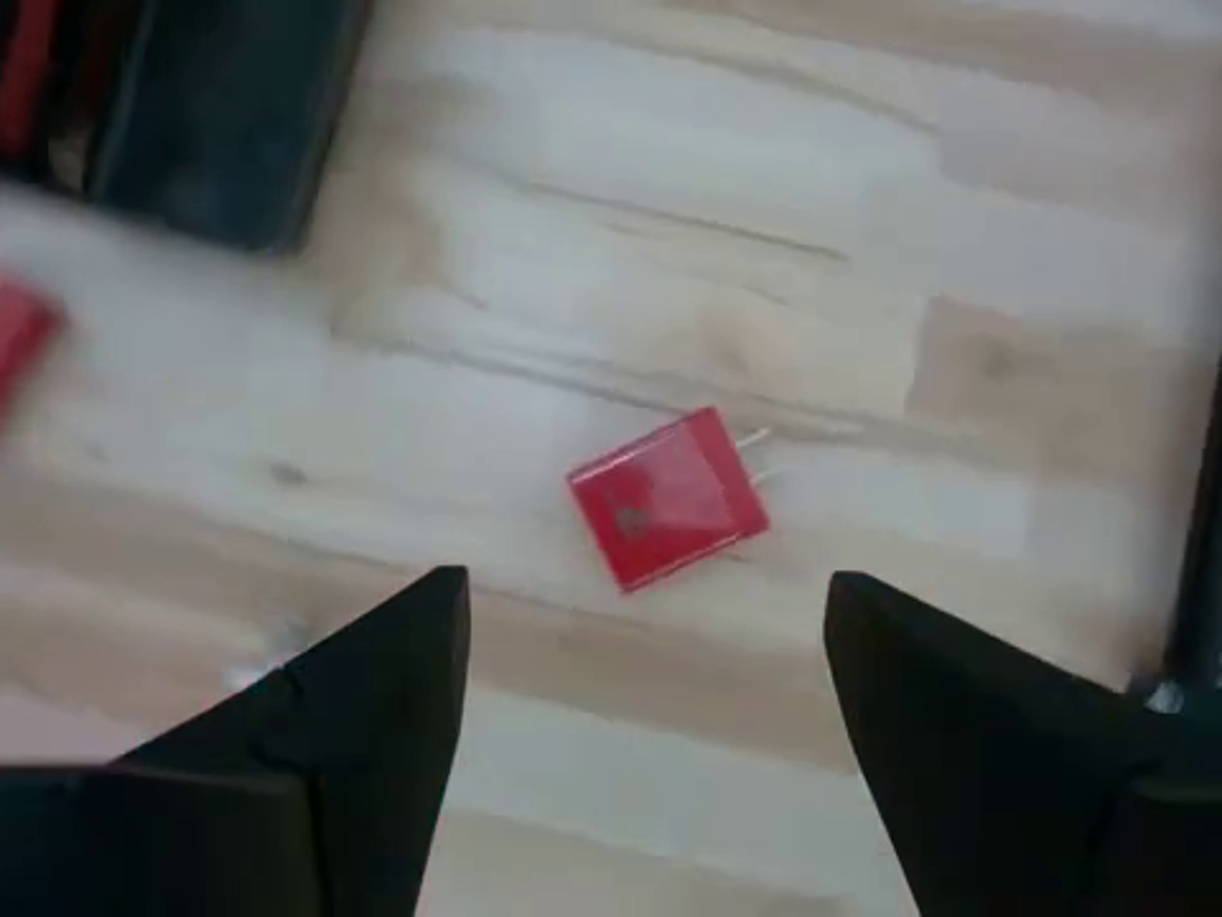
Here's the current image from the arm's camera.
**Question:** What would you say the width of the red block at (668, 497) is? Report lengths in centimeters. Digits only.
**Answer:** 5.6

